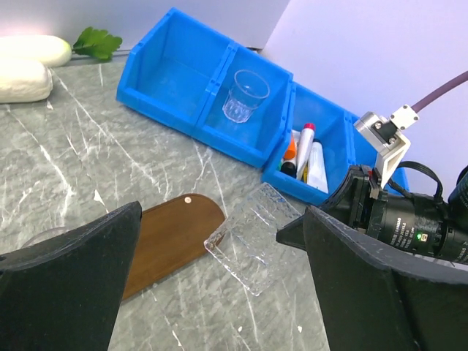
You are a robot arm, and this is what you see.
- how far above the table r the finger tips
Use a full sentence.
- To bring its tips level with the table, the hand must descend 31.1 centimetres.
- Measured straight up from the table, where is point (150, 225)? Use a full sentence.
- Point (150, 225) is 2.7 centimetres above the table.
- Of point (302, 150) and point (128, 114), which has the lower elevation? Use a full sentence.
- The one that's lower is point (128, 114).
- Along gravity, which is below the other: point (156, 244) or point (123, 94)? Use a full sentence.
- The one that's lower is point (156, 244).
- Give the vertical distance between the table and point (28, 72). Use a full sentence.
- Point (28, 72) is 6.3 centimetres above the table.
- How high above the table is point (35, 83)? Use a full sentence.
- Measured up from the table, point (35, 83) is at 5.0 centimetres.
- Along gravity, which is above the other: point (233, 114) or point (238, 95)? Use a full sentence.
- Of point (233, 114) and point (238, 95), point (238, 95) is higher.
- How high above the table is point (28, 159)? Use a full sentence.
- Relative to the table, the height of point (28, 159) is 0.0 centimetres.
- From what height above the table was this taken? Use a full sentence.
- The lens's height over the table is 43.6 centimetres.
